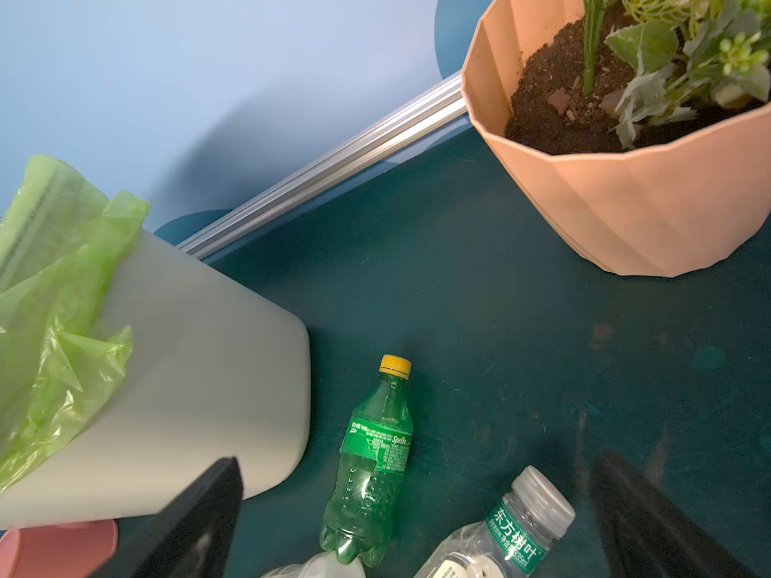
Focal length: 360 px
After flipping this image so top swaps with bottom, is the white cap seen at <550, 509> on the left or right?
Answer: Right.
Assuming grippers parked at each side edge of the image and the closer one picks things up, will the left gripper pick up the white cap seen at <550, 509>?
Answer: No.
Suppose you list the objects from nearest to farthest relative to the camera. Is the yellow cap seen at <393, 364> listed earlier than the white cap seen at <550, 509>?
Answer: No.
